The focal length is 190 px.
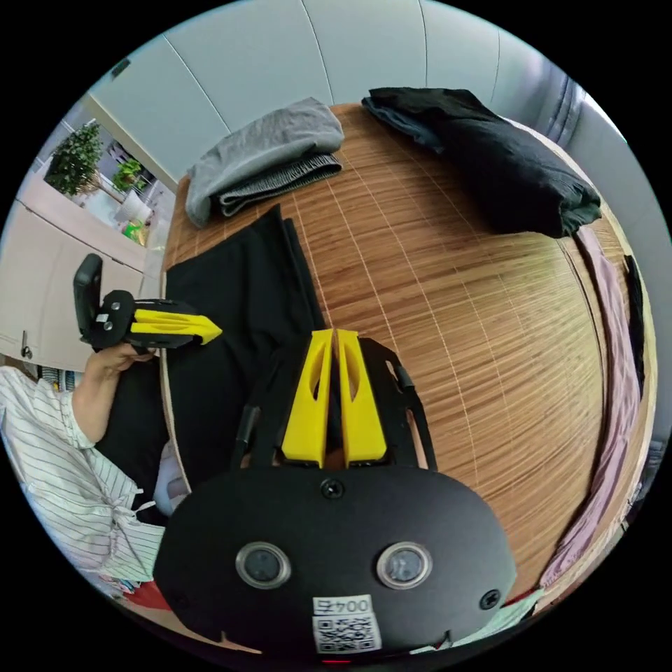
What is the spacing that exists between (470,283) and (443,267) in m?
0.047

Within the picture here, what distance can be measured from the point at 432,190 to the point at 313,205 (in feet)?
0.736

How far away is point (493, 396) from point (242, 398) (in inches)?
13.50

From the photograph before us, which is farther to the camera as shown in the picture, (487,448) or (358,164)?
(358,164)

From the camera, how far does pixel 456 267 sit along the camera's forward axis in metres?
0.242

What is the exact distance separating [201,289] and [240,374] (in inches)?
7.12

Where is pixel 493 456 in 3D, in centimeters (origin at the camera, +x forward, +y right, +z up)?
(18.5, 21.7, -16.0)

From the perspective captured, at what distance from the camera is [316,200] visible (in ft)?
0.997

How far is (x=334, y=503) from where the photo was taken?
0.136 feet

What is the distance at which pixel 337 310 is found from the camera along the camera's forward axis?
260 mm

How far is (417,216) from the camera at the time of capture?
26.7 cm

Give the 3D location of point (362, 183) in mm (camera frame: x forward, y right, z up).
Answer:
(297, 50, 295)

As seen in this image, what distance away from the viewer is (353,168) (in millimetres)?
308

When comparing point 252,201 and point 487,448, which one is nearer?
point 487,448

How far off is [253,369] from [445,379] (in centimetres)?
25.1

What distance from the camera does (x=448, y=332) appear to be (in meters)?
0.230

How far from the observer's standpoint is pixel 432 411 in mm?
216

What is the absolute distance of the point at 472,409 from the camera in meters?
0.206

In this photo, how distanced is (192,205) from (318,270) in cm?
36.9

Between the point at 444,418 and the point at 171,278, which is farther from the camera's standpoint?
the point at 171,278

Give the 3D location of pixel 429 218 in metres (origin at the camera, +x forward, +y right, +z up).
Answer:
(0.263, 0.153, 0.200)
